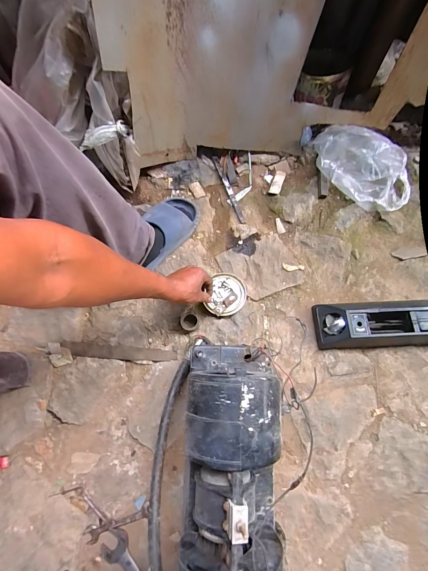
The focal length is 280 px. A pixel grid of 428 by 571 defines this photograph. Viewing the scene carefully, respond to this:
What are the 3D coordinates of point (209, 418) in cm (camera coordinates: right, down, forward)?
(-0.5, 16.4, 34.9)

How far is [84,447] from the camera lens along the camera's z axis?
59.7 centimetres

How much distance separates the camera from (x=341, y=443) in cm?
59.3

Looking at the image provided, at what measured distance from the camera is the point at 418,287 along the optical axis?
69.2 cm

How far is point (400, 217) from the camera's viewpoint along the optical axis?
2.464 ft

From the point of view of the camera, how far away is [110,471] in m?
0.587

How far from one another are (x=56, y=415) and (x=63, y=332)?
176 millimetres

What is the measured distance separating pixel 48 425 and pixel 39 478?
0.098 m

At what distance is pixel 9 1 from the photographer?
600mm

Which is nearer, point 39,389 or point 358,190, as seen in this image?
point 39,389

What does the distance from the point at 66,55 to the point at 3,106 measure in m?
0.401

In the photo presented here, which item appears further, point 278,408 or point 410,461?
point 410,461

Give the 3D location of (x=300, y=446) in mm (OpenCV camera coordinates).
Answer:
(182, 340, 599)

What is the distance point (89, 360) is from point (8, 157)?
1.560ft

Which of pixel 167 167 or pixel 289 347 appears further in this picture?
pixel 167 167

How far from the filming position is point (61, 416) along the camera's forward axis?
0.604 meters

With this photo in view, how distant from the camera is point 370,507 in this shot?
1.873 feet

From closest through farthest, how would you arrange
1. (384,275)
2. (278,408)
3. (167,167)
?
(278,408) < (384,275) < (167,167)

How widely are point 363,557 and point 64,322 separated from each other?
2.556 ft

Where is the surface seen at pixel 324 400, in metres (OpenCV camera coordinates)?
(0.243, 0.252, 0.619)

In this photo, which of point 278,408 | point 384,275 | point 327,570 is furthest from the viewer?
point 384,275

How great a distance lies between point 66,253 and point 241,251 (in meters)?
0.483

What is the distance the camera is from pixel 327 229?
0.732 meters
